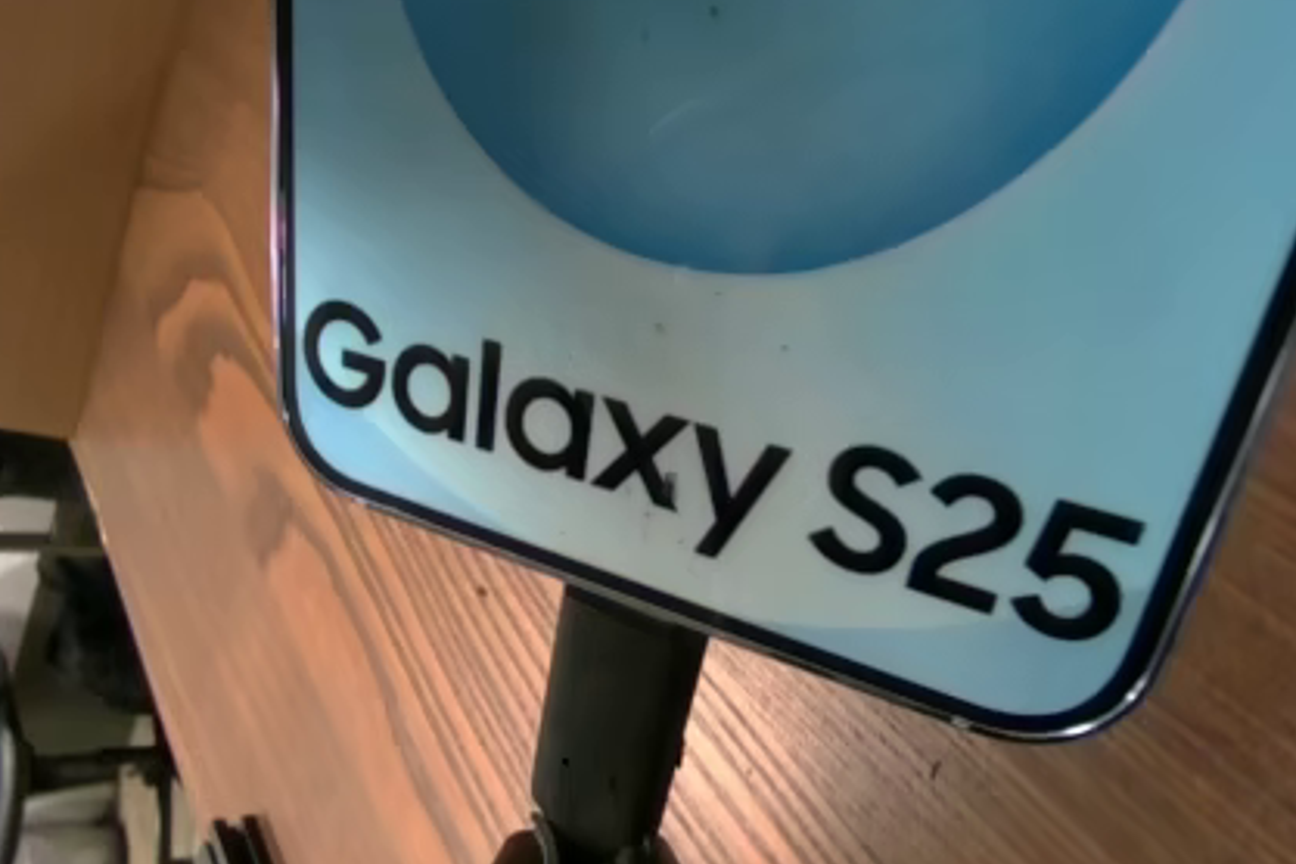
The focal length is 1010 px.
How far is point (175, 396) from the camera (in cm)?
54.9
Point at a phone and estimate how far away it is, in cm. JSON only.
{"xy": [809, 250], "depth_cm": 6.2}
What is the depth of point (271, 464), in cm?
44.7
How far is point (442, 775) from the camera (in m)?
0.33
